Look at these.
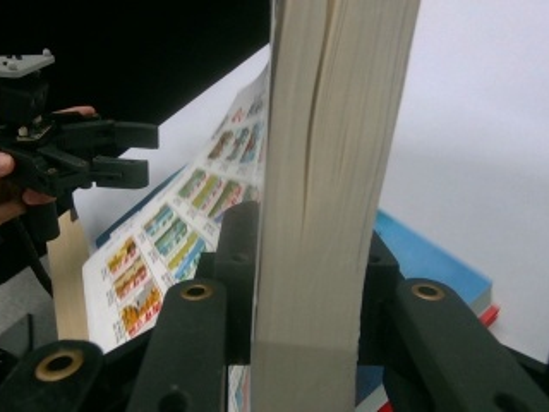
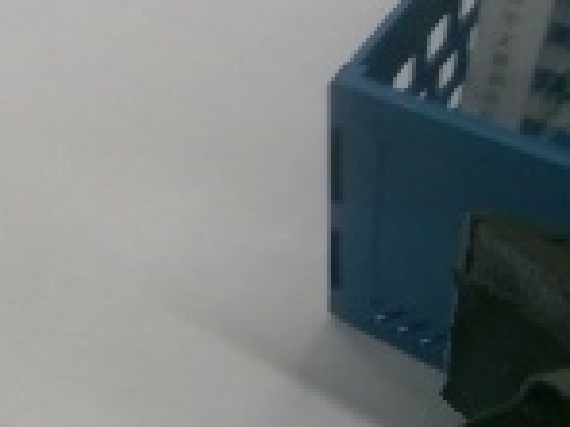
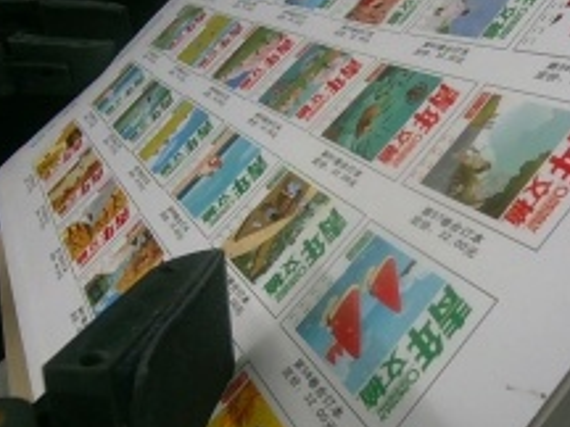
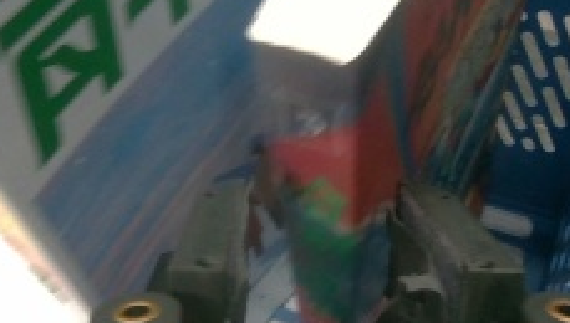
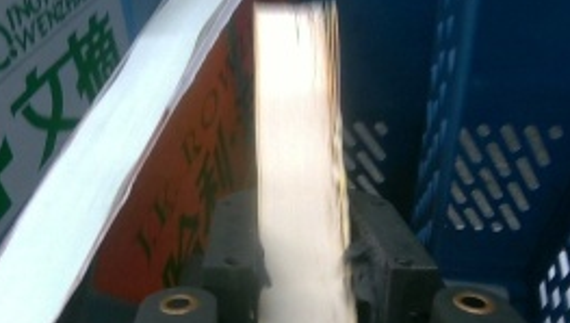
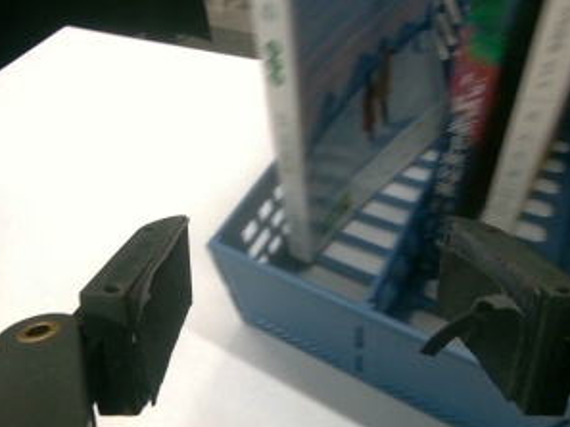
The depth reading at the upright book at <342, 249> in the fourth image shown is 87 mm.
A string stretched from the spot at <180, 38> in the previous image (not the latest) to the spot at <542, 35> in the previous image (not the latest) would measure 166 mm.
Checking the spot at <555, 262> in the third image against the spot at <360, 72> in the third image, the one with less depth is the spot at <555, 262> in the third image.
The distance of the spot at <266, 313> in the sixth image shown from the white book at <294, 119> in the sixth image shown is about 112 mm.
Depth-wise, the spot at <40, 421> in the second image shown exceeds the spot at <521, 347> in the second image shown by 135 mm.
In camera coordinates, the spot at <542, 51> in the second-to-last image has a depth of 206 mm.
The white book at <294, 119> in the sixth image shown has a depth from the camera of 199 mm.
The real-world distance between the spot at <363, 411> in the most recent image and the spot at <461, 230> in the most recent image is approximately 178 mm.
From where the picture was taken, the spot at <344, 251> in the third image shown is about 91 mm away.
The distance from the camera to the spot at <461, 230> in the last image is 91 mm.
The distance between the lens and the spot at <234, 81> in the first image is 491 mm.
